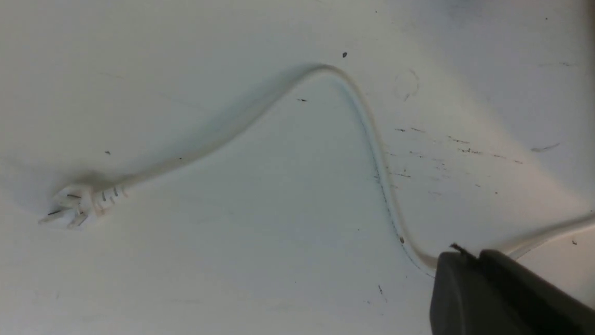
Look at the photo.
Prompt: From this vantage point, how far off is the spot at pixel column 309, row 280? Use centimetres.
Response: approximately 35.0 centimetres

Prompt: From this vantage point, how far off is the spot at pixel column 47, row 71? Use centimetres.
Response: approximately 32.3 centimetres

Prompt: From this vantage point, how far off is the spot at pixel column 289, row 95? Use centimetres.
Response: approximately 34.6 centimetres

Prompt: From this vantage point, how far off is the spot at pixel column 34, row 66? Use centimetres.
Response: approximately 32.2 centimetres

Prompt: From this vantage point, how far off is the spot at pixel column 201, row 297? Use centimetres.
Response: approximately 33.9 centimetres

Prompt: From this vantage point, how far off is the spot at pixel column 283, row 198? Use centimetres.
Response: approximately 34.7 centimetres

